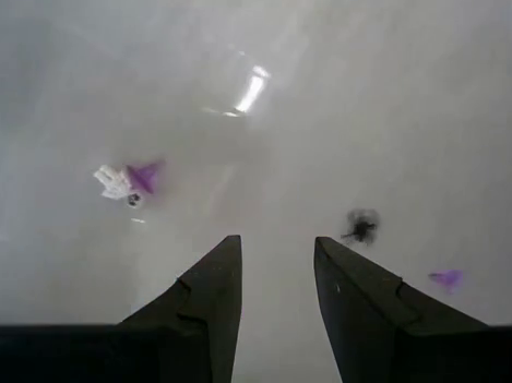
Prompt: Should the robot move its gripper left or right to get away from the tiny purple witch hat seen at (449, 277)?
Response: left

Prompt: In the wrist camera image, does the black spider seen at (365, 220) need to be moved right or left to be at the tiny purple witch hat?
Response: right

Prompt: Approaching the tiny purple witch hat: gripper up or down in frame?
Response: down

Prompt: Does a forward translation of 400 mm leave the gripper's fingertips short of the point level with the black spider? Reply YES or NO.
Response: NO

